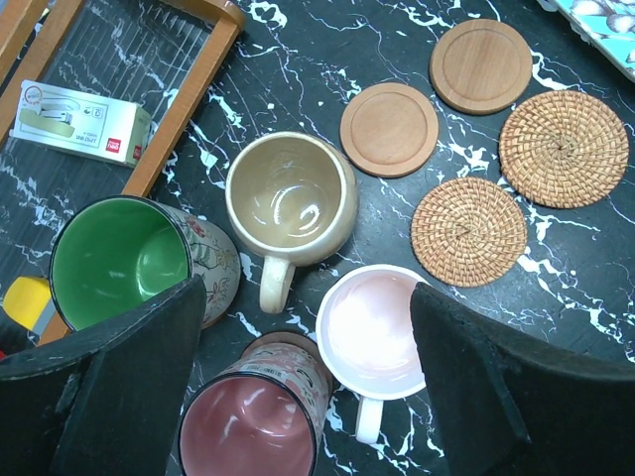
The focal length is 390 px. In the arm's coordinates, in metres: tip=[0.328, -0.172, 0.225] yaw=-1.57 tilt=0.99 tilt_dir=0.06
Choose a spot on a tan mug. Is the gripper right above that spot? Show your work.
Tan mug: at (292, 185)
Going straight down, the gripper lands at: (329, 288)
Error right in the picture ≈ -0.033 m
Error up in the picture ≈ 0.090 m
Picture right, in the arm's axes = (cos(yaw), sin(yaw)) = (cos(-1.57), sin(-1.57)) = (0.001, -1.000)
Picture up, in the arm's axes = (-sin(yaw), cos(yaw)) = (1.000, 0.001)
Move = error right × picture right + error up × picture up = -0.033 × (0.001, -1.000) + 0.090 × (1.000, 0.001) = (0.090, 0.033) m
Goal = tip + move = (0.328, -0.172) + (0.090, 0.033) = (0.418, -0.139) m
Length of the move = √(0.090² + 0.033²) = 0.096 m
Lined up (within 0.02 m)? 0.096 ≥ 0.02, so no
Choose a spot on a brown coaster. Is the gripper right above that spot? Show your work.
Brown coaster: at (468, 232)
Going straight down, the gripper lands at: (329, 288)
Error right in the picture ≈ 0.122 m
Error up in the picture ≈ 0.048 m
Picture right, in the arm's axes = (cos(yaw), sin(yaw)) = (cos(-1.57), sin(-1.57)) = (0.001, -1.000)
Picture up, in the arm's axes = (-sin(yaw), cos(yaw)) = (1.000, 0.001)
Move = error right × picture right + error up × picture up = 0.122 × (0.001, -1.000) + 0.048 × (1.000, 0.001) = (0.048, -0.122) m
Goal = tip + move = (0.328, -0.172) + (0.048, -0.122) = (0.376, -0.294) m
Length of the move = √(0.048² + (-0.122)²) = 0.131 m
Lined up (within 0.02 m)? 0.131 ≥ 0.02, so no
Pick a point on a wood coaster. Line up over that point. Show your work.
Wood coaster: at (481, 63)
Going straight down, the gripper lands at: (329, 288)
Error right in the picture ≈ 0.139 m
Error up in the picture ≈ 0.203 m
Picture right, in the arm's axes = (cos(yaw), sin(yaw)) = (cos(-1.57), sin(-1.57)) = (0.001, -1.000)
Picture up, in the arm's axes = (-sin(yaw), cos(yaw)) = (1.000, 0.001)
Move = error right × picture right + error up × picture up = 0.139 × (0.001, -1.000) + 0.203 × (1.000, 0.001) = (0.203, -0.139) m
Goal = tip + move = (0.328, -0.172) + (0.203, -0.139) = (0.531, -0.311) m
Length of the move = √(0.203² + (-0.139)²) = 0.246 m
Lined up before moving (within 0.02 m)? 0.246 ≥ 0.02, so no
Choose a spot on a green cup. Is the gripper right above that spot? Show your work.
Green cup: at (124, 248)
Going straight down, the gripper lands at: (329, 288)
Error right in the picture ≈ -0.171 m
Error up in the picture ≈ 0.032 m
Picture right, in the arm's axes = (cos(yaw), sin(yaw)) = (cos(-1.57), sin(-1.57)) = (0.001, -1.000)
Picture up, in the arm's axes = (-sin(yaw), cos(yaw)) = (1.000, 0.001)
Move = error right × picture right + error up × picture up = -0.171 × (0.001, -1.000) + 0.032 × (1.000, 0.001) = (0.032, 0.171) m
Goal = tip + move = (0.328, -0.172) + (0.032, 0.171) = (0.360, -0.001) m
Length of the move = √(0.032² + 0.171²) = 0.174 m
Lined up (within 0.02 m)? 0.174 ≥ 0.02, so no
